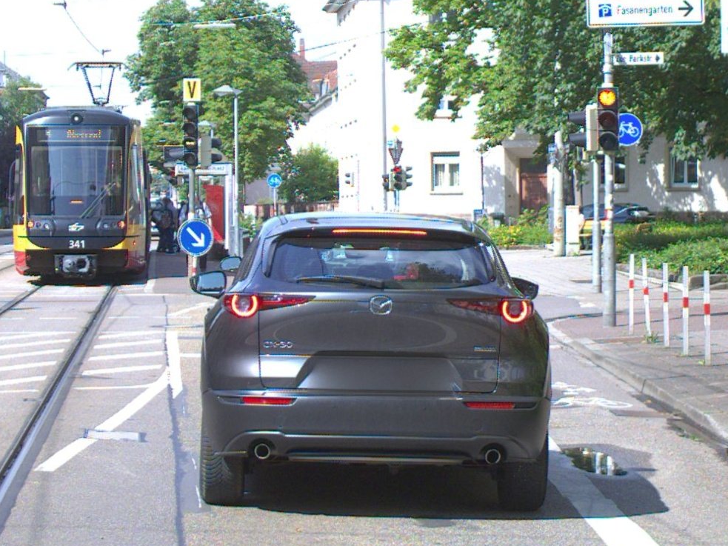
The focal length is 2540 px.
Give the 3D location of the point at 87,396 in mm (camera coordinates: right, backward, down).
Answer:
(-2194, -20076, 976)

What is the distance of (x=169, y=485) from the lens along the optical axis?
1404 cm

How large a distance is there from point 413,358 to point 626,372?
13.3 metres

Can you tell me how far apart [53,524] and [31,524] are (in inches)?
5.3

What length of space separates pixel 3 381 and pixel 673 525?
394 inches

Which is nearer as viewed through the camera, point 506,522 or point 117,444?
point 506,522

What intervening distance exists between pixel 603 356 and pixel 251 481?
50.0ft

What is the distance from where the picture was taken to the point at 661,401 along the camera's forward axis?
2150 cm

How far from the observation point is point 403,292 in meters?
12.4

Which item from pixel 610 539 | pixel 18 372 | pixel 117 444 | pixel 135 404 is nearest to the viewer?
pixel 610 539

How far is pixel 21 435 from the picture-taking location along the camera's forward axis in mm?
16741

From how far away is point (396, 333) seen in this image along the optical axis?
1238cm

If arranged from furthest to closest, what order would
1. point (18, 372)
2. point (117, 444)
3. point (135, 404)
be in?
point (18, 372), point (135, 404), point (117, 444)

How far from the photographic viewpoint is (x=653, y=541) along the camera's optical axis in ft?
39.9

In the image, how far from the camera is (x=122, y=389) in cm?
2108

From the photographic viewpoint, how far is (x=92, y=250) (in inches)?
1967

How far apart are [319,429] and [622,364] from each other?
14.2 meters

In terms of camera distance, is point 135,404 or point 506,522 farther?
point 135,404

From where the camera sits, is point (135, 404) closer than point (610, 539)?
No

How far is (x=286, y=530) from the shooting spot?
482 inches

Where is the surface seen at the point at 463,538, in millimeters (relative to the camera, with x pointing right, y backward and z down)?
(475, -12150, 1258)

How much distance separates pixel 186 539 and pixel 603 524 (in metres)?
2.30

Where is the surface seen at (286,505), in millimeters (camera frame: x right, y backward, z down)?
(-389, -12654, 1151)
